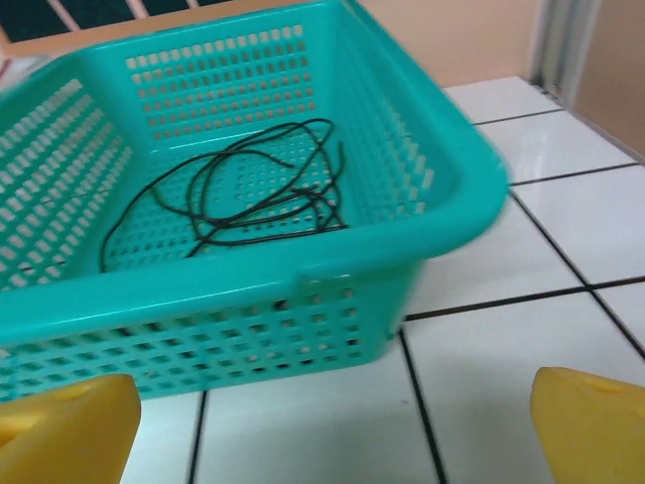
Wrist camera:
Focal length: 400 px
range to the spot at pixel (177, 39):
359 millimeters
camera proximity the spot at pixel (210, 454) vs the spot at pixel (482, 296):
the spot at pixel (210, 454)
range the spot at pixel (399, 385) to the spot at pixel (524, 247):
118 millimeters
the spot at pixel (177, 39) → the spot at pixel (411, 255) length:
357 millimeters
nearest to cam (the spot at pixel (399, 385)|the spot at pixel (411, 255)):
the spot at pixel (411, 255)
